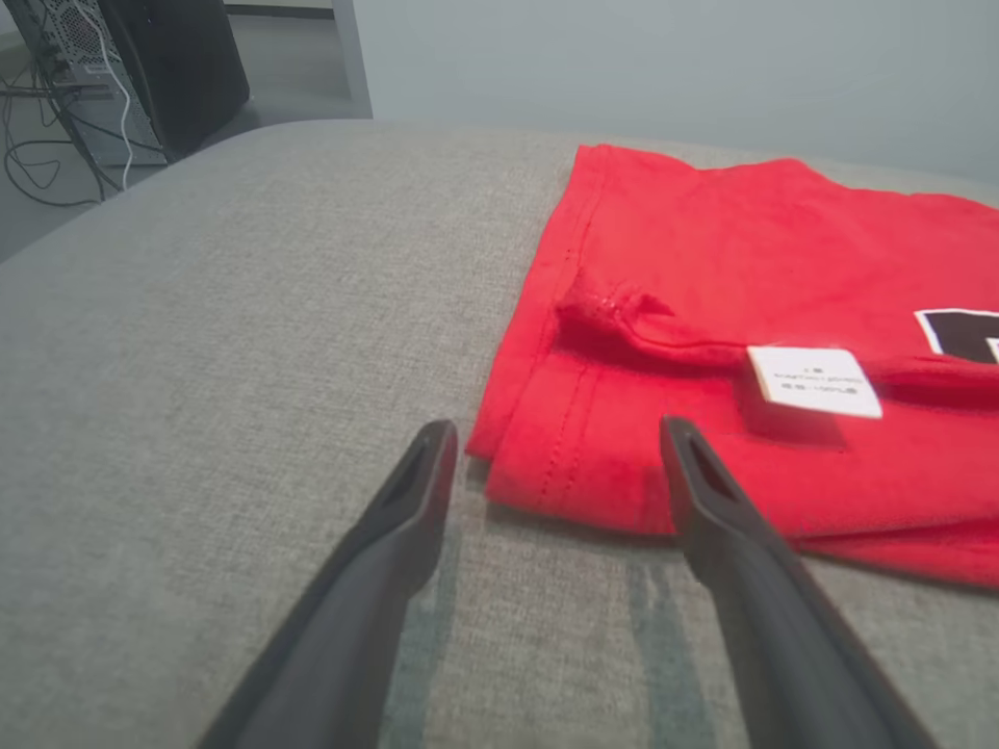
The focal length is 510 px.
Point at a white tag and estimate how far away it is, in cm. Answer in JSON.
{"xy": [810, 378], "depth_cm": 12.7}
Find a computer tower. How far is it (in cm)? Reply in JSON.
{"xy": [172, 50], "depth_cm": 100.2}
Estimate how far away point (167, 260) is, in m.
0.218
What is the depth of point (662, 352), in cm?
14.6
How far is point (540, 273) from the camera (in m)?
0.192
